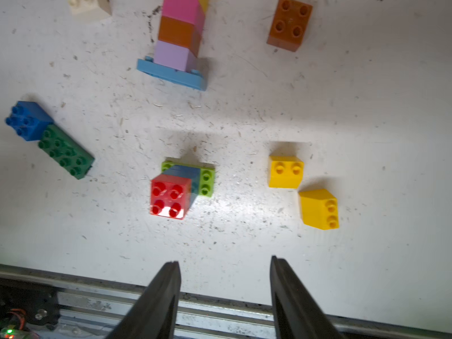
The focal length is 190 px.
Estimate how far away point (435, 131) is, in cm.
20.4
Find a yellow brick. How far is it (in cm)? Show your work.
Pixel: (286, 172)
Edges: (270, 171), (303, 173)
Apparent size = sqrt((303 - 270)^2 + (173 - 171)^2) = 33 px
Actual size: about 3.3 cm
Depth = focal length * actual size / apparent size = 190 * 3.3 / 33 = 19.0 cm
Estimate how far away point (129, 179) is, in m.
0.247
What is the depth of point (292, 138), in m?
0.218
